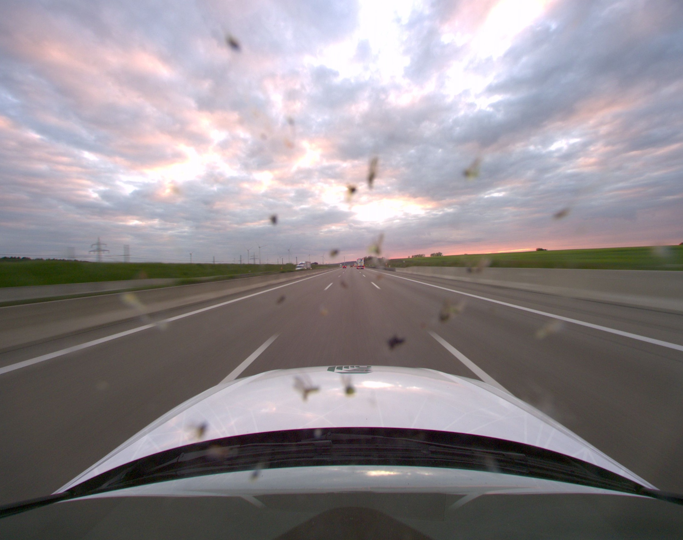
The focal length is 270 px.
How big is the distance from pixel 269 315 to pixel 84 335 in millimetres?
4146

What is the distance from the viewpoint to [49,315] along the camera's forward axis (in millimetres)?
6036

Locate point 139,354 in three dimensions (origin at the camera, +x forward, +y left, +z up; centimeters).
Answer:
(472, 348, -144)

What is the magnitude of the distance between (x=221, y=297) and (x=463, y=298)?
11.0m

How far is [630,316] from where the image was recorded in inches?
276

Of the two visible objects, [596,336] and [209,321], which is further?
[209,321]

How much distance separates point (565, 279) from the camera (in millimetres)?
11557

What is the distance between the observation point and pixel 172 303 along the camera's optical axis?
385 inches

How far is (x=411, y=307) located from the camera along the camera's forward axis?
9.32 m

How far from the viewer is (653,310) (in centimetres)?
776

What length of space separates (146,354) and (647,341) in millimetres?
8918

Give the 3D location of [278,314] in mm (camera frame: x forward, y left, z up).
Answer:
(8283, 1919, -1343)

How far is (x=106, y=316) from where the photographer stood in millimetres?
7246

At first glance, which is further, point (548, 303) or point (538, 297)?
point (538, 297)

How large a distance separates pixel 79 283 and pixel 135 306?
2401cm

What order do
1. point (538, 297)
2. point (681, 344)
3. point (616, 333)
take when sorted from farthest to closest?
point (538, 297)
point (616, 333)
point (681, 344)

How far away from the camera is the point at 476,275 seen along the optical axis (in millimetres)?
19981

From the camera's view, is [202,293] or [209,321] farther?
[202,293]

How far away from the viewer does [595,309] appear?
802 centimetres

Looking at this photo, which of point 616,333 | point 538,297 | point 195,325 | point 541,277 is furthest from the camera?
point 541,277

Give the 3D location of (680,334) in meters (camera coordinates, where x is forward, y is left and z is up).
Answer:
(5.23, -6.69, -1.26)

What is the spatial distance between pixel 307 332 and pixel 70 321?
5.57 metres

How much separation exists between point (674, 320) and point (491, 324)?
4433mm
